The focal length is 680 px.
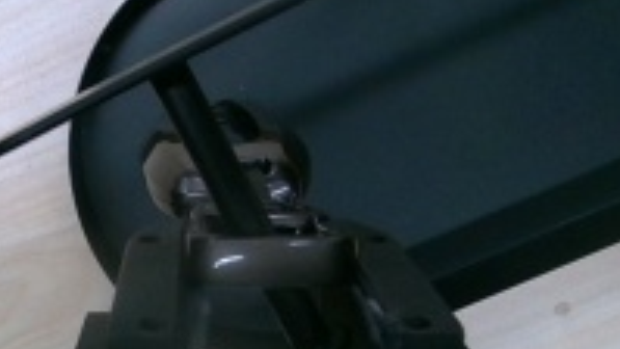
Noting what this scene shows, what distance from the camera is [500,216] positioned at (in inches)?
11.19

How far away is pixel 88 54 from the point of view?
243 millimetres

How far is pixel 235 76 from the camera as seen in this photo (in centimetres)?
25.3

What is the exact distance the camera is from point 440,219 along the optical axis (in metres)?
0.28

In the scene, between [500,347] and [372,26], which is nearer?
[372,26]

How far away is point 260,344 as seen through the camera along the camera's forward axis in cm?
26.3

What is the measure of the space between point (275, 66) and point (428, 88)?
2.31 inches

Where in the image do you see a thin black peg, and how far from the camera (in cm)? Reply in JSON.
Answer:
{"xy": [204, 141], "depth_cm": 11.9}

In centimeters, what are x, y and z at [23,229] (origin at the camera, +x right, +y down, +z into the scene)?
(-11.0, 2.0, 24.6)

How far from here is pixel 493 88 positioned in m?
0.28

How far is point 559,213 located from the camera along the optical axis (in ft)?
0.95

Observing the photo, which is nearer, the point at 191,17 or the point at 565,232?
the point at 191,17

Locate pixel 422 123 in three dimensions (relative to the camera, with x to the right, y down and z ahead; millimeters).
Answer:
(41, -19, 271)

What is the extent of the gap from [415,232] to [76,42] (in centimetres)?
15.0

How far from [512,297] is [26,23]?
220mm

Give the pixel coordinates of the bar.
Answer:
(281, 1)

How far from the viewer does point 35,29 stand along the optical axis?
23.7 cm

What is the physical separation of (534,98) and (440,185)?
0.155 feet

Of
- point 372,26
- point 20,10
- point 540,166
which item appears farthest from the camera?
point 540,166
